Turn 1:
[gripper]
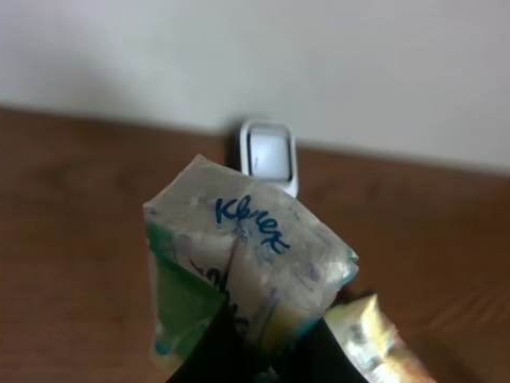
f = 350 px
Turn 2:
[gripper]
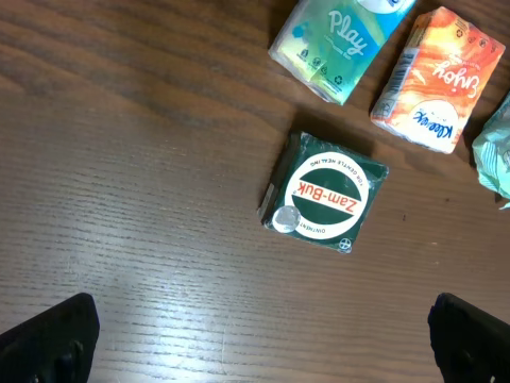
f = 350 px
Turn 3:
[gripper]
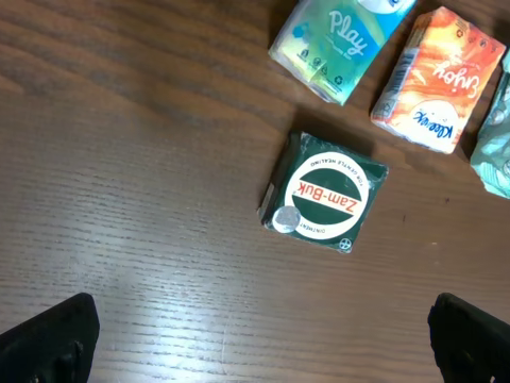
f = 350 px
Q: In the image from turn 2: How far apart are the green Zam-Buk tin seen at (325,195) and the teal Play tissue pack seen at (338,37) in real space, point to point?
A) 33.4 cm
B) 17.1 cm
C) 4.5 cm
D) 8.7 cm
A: D
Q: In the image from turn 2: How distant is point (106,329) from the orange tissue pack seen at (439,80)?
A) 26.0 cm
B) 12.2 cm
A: A
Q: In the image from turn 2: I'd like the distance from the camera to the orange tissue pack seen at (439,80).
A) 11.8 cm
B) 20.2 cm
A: B
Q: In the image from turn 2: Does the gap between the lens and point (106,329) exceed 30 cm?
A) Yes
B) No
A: B
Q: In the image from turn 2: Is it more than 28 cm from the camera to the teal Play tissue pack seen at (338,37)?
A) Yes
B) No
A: B
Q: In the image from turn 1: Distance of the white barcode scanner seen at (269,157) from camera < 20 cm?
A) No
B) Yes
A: A
